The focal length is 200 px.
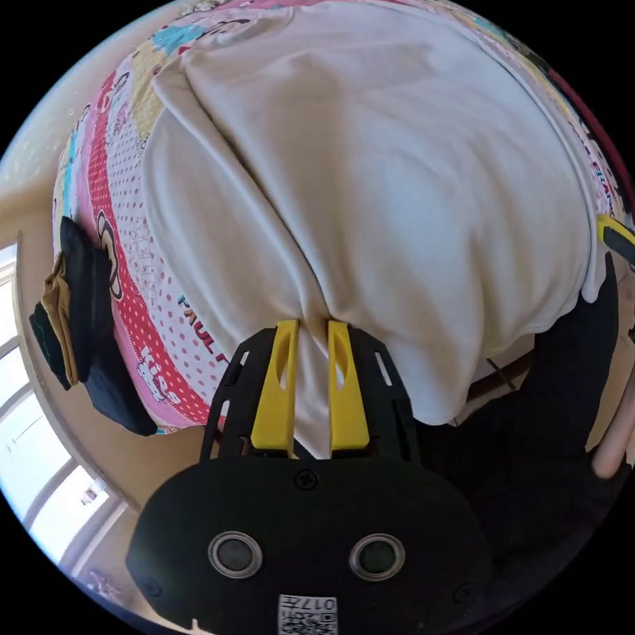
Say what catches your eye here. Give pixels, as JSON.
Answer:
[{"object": "white thermal shirt", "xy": [396, 180]}]

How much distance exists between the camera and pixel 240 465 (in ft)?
0.150

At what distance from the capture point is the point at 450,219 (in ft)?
0.332

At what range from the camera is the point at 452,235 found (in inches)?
4.12

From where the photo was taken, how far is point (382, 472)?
0.147ft

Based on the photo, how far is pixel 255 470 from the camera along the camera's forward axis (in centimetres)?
4.5

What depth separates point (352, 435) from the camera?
0.207ft

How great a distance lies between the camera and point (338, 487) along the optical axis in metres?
0.042

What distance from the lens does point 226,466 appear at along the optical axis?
0.045 m
